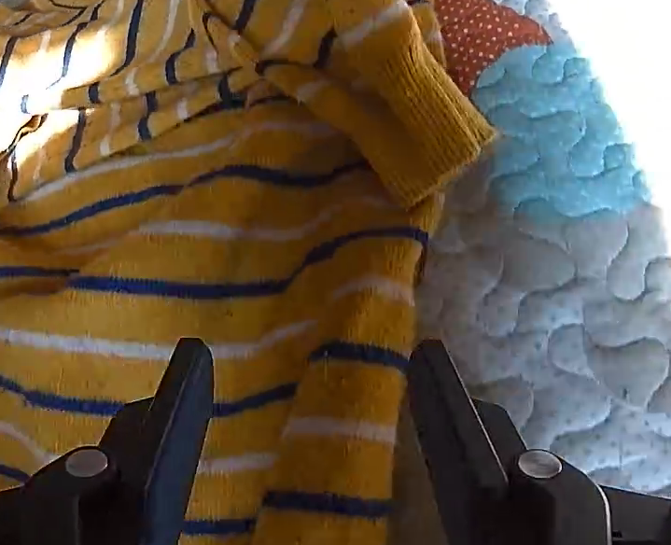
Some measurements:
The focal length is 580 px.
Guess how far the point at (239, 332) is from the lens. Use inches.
7.1

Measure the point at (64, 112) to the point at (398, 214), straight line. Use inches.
7.4

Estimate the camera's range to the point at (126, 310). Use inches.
7.6

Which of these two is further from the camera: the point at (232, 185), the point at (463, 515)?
point at (232, 185)

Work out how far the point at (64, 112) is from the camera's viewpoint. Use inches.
10.3

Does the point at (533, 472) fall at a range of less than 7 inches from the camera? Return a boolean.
True

